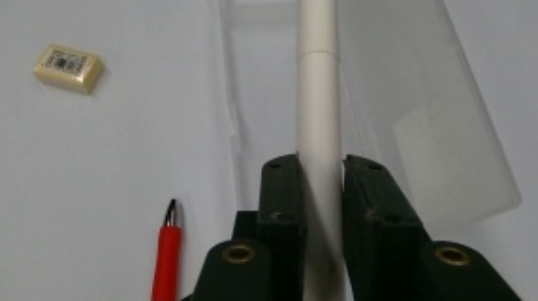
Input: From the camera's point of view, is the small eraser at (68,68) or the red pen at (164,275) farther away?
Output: the small eraser
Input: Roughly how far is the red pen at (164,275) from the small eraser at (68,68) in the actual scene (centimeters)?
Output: 13.9cm
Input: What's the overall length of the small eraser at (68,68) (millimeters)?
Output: 36mm
